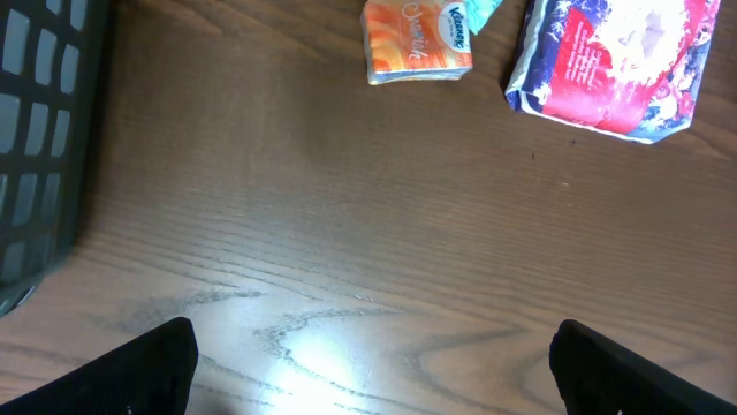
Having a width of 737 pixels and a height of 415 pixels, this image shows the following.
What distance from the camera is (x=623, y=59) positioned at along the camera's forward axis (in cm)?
24.6

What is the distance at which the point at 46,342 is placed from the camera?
0.270m

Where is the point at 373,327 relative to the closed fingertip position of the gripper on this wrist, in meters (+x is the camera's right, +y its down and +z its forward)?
(0.003, 0.063, 0.207)

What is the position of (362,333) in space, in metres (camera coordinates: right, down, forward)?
(-0.007, 0.101, 0.302)

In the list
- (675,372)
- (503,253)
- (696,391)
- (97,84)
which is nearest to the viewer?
(696,391)

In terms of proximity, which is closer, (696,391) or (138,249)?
(696,391)

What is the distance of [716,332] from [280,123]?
438 millimetres

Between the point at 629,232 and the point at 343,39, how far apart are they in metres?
0.292

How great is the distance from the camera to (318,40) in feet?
0.906

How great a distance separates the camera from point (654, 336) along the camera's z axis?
13.39 inches

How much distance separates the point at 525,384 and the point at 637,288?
5.22 inches

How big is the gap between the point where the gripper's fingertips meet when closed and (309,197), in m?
0.201

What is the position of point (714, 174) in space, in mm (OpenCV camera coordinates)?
(307, -30, 331)

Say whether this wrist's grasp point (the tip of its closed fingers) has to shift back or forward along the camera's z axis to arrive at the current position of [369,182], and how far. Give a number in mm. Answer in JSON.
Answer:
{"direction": "forward", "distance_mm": 196}

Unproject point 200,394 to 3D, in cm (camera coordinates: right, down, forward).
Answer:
(-13.2, 14.5, 28.9)

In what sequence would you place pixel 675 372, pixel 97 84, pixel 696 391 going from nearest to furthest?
1. pixel 696 391
2. pixel 97 84
3. pixel 675 372

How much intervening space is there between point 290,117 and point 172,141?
3.42 inches

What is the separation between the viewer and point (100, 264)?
0.886ft

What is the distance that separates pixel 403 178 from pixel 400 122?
0.140 ft

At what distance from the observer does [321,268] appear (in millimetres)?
293

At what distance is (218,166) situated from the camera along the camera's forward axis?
10.82 inches

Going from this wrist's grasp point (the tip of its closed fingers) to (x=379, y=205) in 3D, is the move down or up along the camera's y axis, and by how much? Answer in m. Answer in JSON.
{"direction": "up", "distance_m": 0.036}

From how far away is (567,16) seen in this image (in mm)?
244

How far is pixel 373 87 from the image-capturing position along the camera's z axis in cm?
28.5

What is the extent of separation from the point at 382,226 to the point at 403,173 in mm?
45

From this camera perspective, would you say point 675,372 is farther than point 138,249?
Yes
